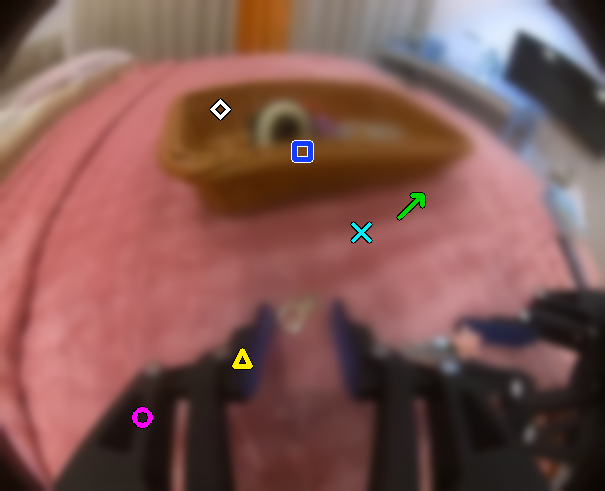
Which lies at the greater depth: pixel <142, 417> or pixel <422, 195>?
Pixel <422, 195>.
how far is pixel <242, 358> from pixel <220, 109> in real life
25.0 centimeters.
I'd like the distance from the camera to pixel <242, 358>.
7.7 centimeters.
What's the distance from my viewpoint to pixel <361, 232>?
16.3 centimeters.
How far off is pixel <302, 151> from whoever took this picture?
11.1 centimeters.
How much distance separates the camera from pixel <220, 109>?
21.5 centimeters.
